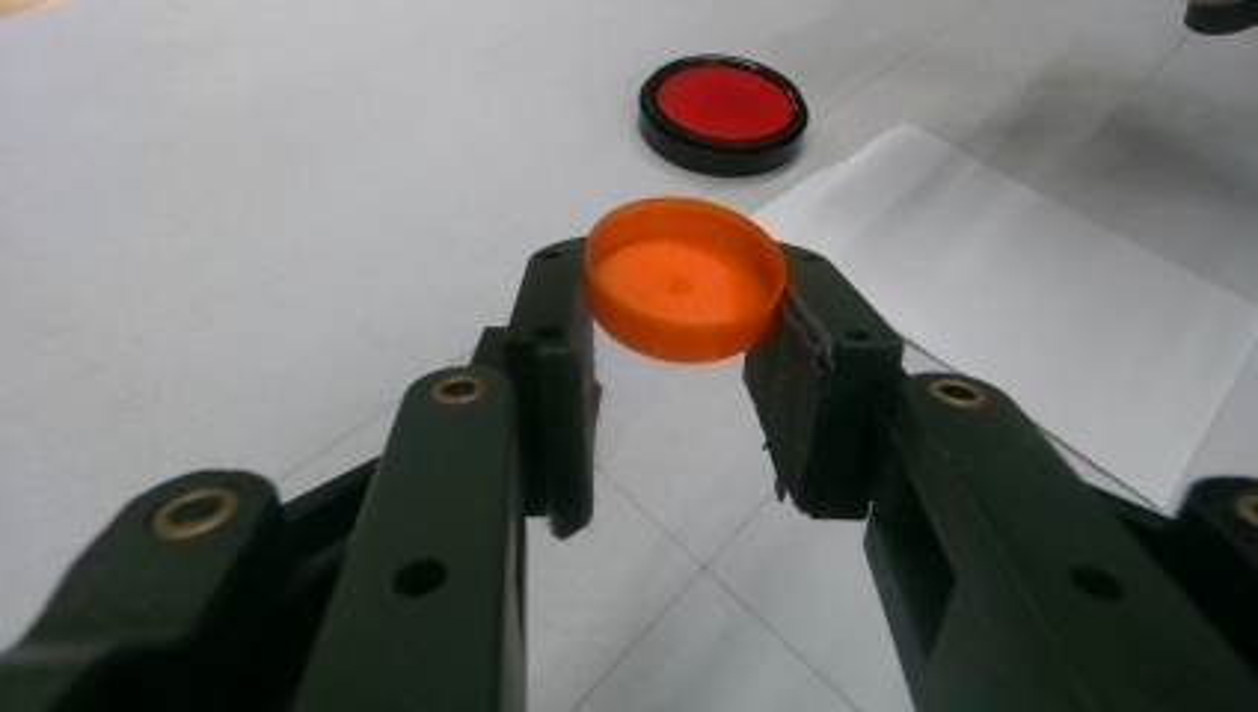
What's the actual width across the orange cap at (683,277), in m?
About 0.032 m
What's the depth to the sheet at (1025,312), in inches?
About 8.6 in
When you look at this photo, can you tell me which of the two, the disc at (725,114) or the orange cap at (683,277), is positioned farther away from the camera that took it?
The disc
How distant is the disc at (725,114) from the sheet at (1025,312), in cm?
About 13.2 cm
